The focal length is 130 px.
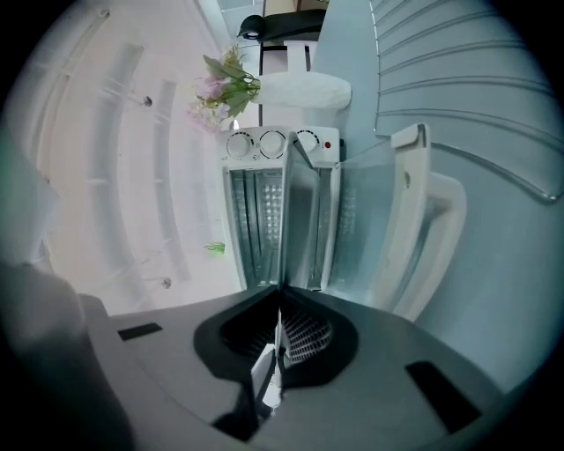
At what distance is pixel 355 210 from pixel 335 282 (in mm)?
196

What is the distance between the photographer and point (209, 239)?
386.6 cm

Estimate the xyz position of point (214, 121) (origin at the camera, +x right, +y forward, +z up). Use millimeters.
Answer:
(-100, 153, 150)

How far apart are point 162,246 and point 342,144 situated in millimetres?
3601

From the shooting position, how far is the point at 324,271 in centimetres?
32.8

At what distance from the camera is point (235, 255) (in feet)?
0.995

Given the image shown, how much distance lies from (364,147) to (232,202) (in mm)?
273

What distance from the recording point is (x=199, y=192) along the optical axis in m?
3.474

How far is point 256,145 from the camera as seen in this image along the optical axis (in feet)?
0.744

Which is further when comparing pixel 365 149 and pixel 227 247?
pixel 227 247

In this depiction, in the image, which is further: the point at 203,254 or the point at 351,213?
the point at 203,254

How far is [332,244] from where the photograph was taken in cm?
30.1

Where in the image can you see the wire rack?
(458, 79)

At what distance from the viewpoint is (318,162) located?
0.792 ft

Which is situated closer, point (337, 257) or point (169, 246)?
point (337, 257)

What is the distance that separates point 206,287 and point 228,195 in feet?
12.894

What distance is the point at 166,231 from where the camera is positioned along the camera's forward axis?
8.199 feet

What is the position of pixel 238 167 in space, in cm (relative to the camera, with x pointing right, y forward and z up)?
(-8.9, 24.5, 11.1)
